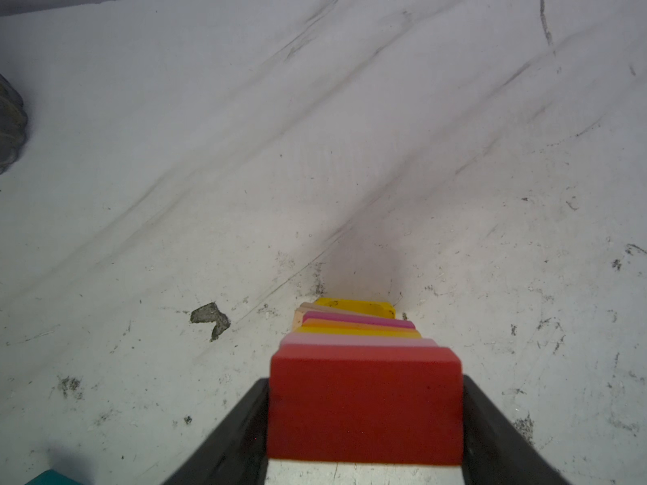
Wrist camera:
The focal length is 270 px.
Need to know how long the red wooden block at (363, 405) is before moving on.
5.8 cm
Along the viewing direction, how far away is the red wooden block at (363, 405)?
8.2 cm
